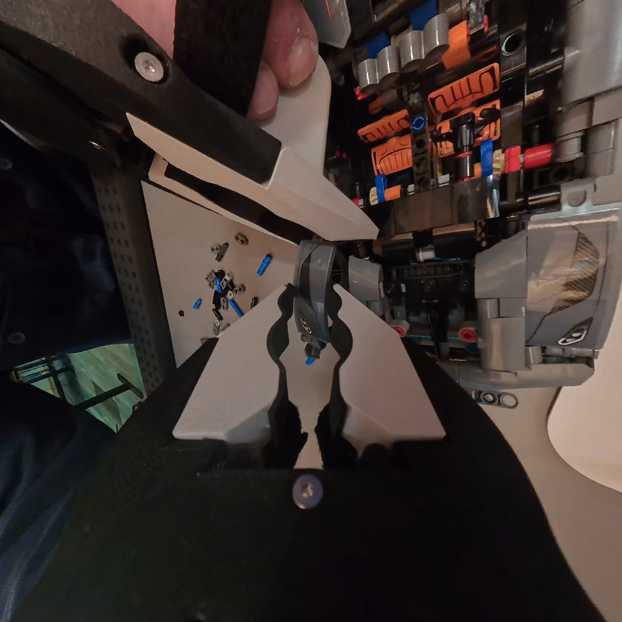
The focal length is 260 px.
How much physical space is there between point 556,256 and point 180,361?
43.1 centimetres

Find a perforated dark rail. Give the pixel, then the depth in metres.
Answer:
(134, 303), 0.384 metres

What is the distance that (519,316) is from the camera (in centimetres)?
9.9

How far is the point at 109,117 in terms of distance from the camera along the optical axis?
0.247 ft

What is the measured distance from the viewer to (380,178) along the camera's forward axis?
0.430 feet

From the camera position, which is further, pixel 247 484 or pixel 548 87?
pixel 548 87

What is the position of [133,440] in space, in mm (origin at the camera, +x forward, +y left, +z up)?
(61, 42, -30)

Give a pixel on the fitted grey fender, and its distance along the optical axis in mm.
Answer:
(552, 296), 96 mm

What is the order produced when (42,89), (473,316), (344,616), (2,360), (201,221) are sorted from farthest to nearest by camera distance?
(2,360)
(201,221)
(473,316)
(42,89)
(344,616)

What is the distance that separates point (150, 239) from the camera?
13.50 inches

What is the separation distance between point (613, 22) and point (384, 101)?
67 mm

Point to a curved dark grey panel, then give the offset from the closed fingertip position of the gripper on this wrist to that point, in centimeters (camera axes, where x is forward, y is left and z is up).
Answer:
[313,296], offset (-1.4, -0.1, -0.7)

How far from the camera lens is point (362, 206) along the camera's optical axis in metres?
0.138

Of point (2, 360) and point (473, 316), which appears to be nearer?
point (473, 316)

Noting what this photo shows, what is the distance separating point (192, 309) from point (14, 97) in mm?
280

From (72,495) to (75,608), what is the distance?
32.1cm

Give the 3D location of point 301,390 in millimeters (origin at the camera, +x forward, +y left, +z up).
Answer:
(261, 9, -80)

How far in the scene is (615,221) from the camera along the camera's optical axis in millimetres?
81

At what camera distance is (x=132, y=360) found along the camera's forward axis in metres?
2.658

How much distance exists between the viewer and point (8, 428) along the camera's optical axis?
269mm
